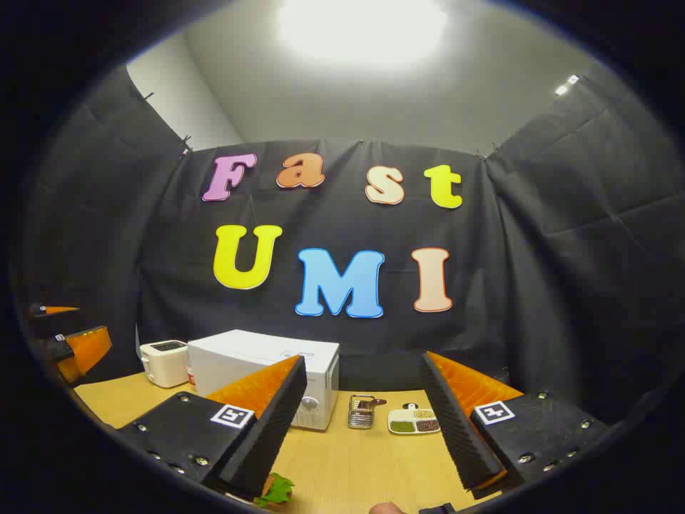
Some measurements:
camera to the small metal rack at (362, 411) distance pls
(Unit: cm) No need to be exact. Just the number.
48
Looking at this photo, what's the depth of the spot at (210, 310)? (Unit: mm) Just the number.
865
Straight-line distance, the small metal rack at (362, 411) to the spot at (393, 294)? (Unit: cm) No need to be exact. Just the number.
53
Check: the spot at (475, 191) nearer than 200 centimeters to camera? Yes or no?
Yes.
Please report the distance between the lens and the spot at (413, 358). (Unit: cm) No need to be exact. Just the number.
80
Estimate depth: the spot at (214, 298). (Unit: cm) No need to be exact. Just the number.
88
